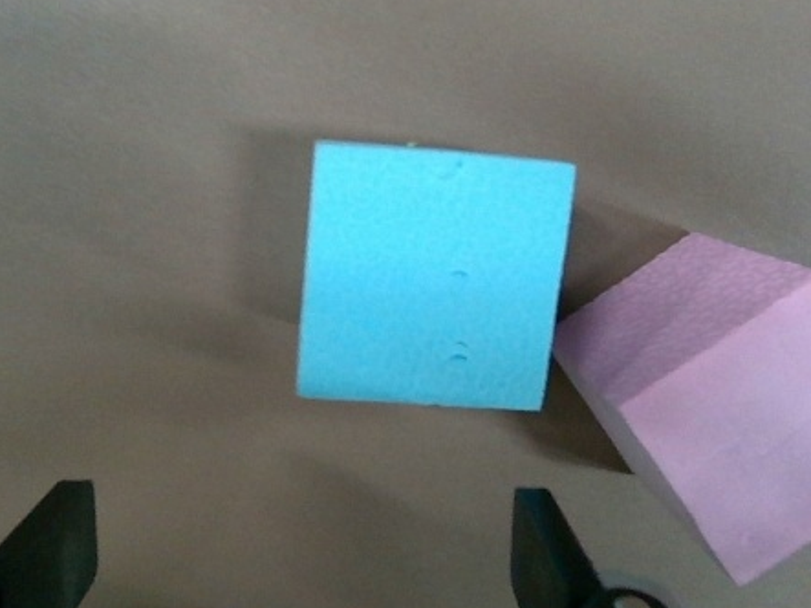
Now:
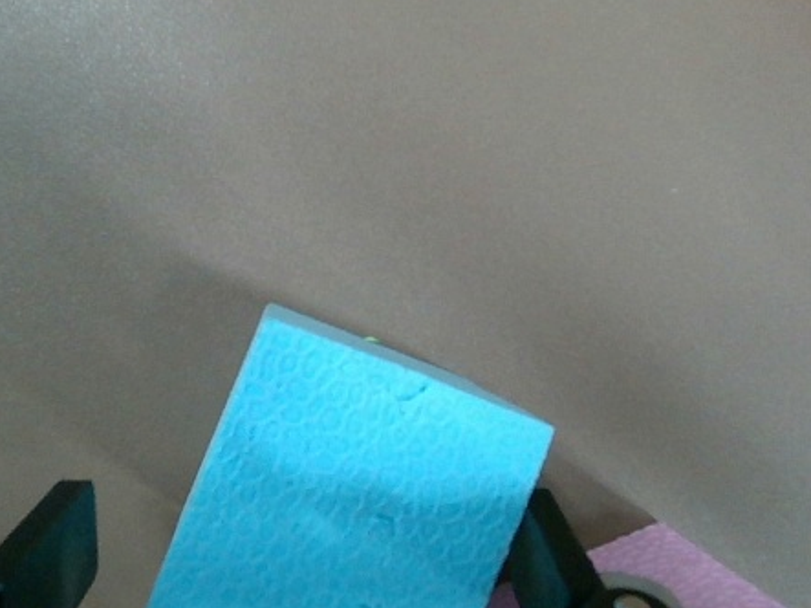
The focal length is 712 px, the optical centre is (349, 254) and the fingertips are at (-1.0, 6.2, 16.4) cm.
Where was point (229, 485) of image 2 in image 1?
[331, 281]
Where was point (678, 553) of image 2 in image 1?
[710, 251]
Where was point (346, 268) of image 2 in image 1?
[366, 90]
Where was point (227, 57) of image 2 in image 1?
out of view
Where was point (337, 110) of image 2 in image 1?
out of view
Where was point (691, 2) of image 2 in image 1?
out of view
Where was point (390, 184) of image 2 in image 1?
[383, 3]
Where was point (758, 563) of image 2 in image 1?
[787, 243]
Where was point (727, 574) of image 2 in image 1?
[761, 259]
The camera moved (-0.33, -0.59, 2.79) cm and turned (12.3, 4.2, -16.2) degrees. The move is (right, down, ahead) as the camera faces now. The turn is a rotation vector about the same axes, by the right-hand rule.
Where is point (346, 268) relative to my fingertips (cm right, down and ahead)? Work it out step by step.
Same point in image 1: (366, 90)
Lens distortion: small
Without the rotation = (366, 90) rotated by (-12.3, -4.2, 16.2) degrees = (337, 247)
Disparity in y = 247 - 268 = -21 px
Pixels from centre = 247 - 254 = -7 px
Depth = (focal length × move down - pixels from centre × move ahead) / disparity = (712 × (-0.59) - (-7) × 2.79) / (-21) = (-420.08 - (-19.53)) / (-21) = -400.55 / (-21) = 19.1 cm
Right of the camera = (x - centre x) × depth / focal length = (346 - 349) × 19.1 / 712 = -0.1 cm
Down from the camera = (y - centre y) × depth / focal length = (268 - 254) × 19.1 / 712 = 0.4 cm
Offset = (right, down, depth) - fingertips = (-0.1, 0.4, 19.1) - (-1.0, 6.2, 16.4) = (0.9, -5.8, 2.7) cm
Would closing now pinch that exact spot? no
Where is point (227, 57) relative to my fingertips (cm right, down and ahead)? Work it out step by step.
Same point in image 1: out of view, so can't triangulate
Depth ≈ 18.7 cm
Right of the camera = (x - centre x) × depth / focal length = (227 - 349) × 18.7 / 712 = -3.2 cm
Down from the camera = (y - centre y) × depth / focal length = (57 - 254) × 18.7 / 712 = -5.2 cm
Offset = (right, down, depth) - fingertips = (-3.2, -5.2, 18.7) - (-1.0, 6.2, 16.4) = (-2.2, -11.4, 2.3) cm
Would closing now pinch that exact spot? no
